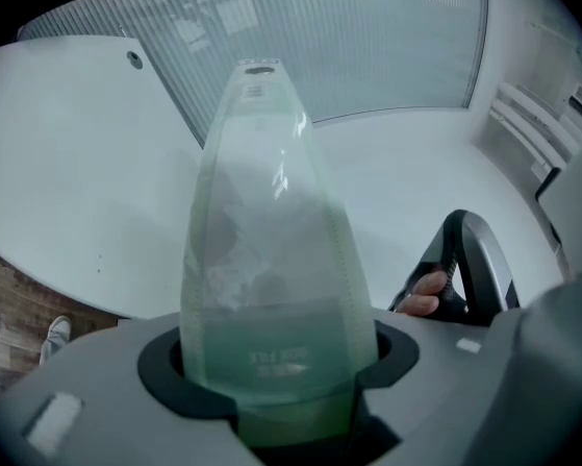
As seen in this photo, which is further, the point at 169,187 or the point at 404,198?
the point at 404,198

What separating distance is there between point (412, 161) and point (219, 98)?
996 mm

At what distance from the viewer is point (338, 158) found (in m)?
0.78

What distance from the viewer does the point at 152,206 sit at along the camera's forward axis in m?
0.26

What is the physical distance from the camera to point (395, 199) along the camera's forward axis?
68.3 centimetres

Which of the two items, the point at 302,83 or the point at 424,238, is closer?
the point at 302,83

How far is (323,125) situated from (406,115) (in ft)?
1.56

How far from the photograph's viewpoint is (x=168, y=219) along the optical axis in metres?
0.30

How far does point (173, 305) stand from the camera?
24.3 cm

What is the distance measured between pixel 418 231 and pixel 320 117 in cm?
67.8

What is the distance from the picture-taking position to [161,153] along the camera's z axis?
0.32m

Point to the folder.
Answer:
(268, 225)

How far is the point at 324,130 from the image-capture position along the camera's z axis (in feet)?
2.06

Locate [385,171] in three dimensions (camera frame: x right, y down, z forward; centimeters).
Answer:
(50.0, -32.1, 72.4)

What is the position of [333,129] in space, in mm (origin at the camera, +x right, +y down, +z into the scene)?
(198, -473, 630)

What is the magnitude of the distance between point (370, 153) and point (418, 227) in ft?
1.54

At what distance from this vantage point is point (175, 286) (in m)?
0.27
